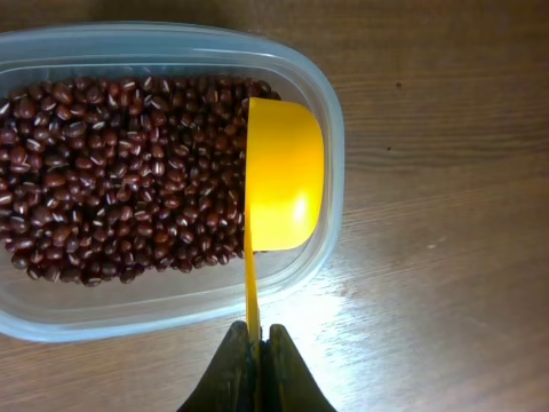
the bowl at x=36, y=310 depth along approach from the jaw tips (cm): 9.6
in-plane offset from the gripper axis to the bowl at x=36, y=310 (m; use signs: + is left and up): (0.132, -0.073)
